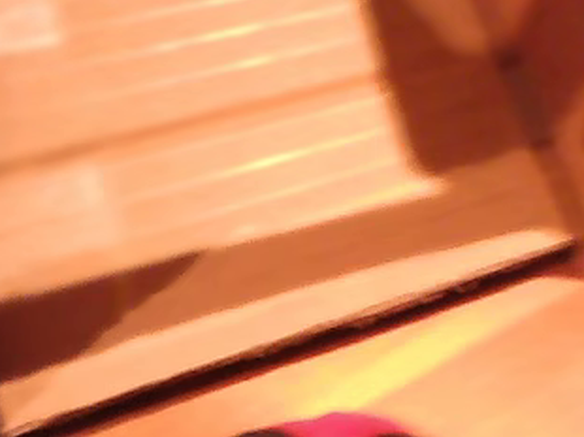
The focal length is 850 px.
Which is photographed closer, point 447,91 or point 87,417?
point 87,417

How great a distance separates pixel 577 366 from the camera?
0.178 m

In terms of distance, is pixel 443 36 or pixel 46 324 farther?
pixel 443 36

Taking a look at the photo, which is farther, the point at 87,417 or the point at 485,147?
the point at 485,147

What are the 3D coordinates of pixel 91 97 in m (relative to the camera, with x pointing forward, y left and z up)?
(0.184, 0.042, 0.025)

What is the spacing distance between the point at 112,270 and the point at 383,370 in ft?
0.197

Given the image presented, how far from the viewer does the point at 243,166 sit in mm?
187

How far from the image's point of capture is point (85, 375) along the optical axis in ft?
0.557

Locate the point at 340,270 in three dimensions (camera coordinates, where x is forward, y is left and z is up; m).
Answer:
(0.185, -0.010, -0.011)

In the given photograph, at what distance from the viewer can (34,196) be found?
0.579 ft

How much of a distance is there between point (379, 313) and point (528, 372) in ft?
0.114

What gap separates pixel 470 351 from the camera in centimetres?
18.2

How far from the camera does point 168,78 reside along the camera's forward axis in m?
0.189

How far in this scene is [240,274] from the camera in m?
0.180

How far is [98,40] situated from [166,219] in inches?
1.61

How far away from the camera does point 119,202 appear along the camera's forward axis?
0.180m

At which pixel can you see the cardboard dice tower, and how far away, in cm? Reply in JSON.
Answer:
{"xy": [215, 181], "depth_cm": 18.5}

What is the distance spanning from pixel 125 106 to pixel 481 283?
0.291ft
